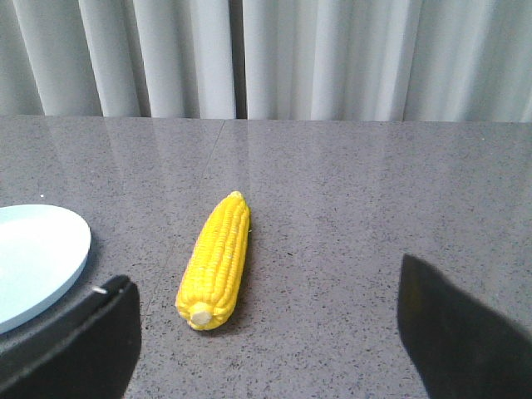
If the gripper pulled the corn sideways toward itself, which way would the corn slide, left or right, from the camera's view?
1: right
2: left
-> 1
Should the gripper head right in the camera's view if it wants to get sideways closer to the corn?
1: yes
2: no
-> 2
